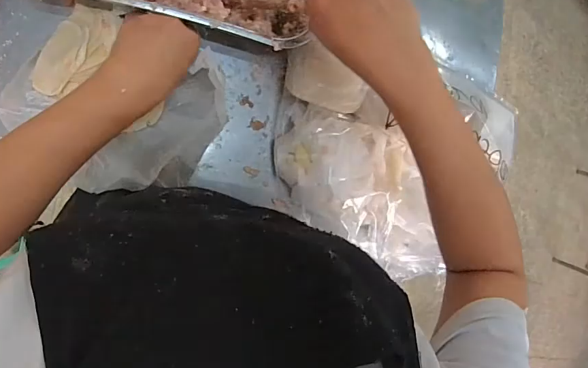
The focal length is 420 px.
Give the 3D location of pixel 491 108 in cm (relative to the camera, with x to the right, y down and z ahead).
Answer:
(26.2, -9.7, 49.5)

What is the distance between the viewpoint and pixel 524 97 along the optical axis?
169.0 cm

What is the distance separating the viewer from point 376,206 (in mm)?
468

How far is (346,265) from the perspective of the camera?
25.9 centimetres

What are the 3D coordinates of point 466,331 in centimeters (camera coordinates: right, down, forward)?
(13.4, 10.2, 28.0)

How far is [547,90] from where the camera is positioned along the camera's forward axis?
1.716 metres

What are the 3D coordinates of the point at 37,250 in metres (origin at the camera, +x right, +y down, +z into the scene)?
(-0.143, 0.038, 0.202)

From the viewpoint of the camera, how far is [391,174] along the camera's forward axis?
487 mm

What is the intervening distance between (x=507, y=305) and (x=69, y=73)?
44.7cm

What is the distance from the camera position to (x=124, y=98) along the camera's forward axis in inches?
12.28

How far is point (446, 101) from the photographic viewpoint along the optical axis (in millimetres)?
308

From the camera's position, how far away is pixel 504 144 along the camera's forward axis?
19.36 inches

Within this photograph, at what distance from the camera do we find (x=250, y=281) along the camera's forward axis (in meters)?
0.226
